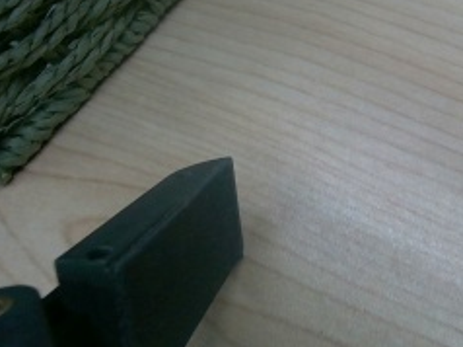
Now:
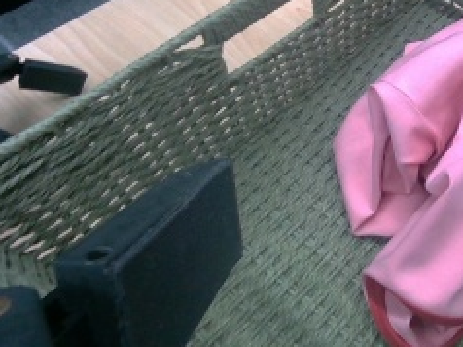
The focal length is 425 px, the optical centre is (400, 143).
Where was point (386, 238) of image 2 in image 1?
out of view
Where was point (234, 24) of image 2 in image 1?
out of view
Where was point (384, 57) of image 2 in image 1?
out of view
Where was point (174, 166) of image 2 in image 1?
out of view
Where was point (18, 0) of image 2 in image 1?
out of view
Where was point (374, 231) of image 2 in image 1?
out of view
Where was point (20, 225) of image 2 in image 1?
out of view
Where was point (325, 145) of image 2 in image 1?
out of view
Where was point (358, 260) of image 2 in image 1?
out of view
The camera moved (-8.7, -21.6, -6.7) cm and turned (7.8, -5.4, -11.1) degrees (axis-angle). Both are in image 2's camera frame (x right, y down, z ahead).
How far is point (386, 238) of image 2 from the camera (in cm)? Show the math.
Match in image 1: out of view, so can't triangulate
Estimated depth ≈ 28.4 cm
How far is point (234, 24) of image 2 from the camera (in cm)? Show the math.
Match in image 1: out of view, so can't triangulate
Estimated depth ≈ 24.6 cm
